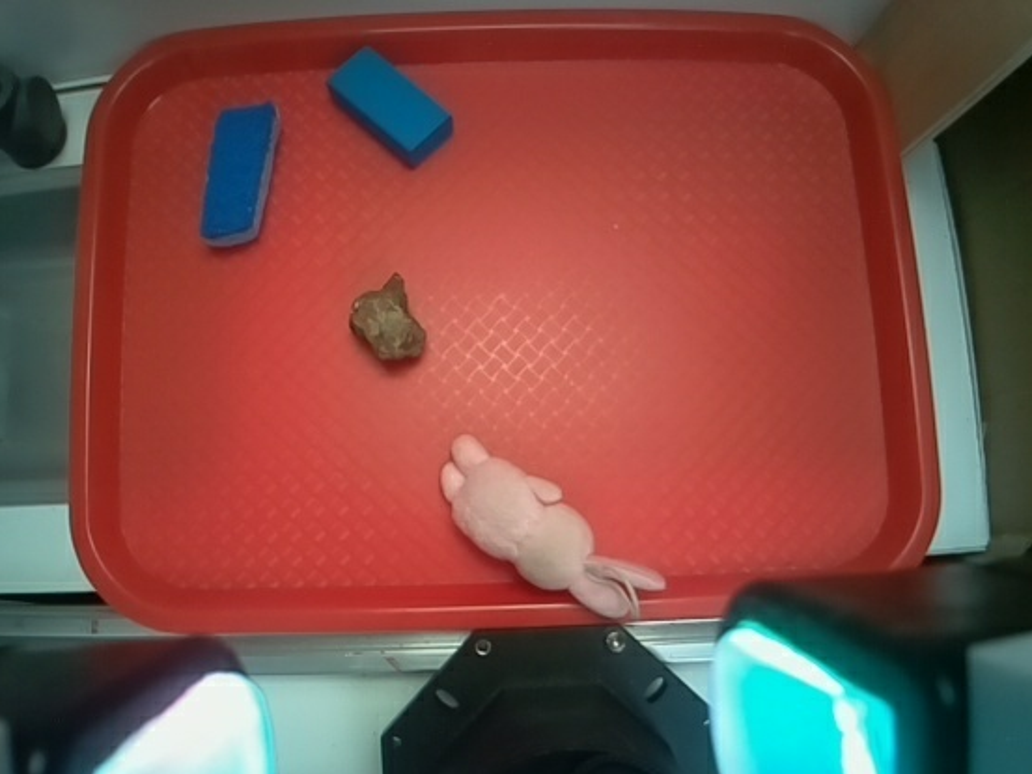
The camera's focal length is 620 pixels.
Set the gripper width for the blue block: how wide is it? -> About 3.4 cm.
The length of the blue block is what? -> Approximately 6.4 cm.
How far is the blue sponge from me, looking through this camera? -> Its depth is about 29.3 cm.
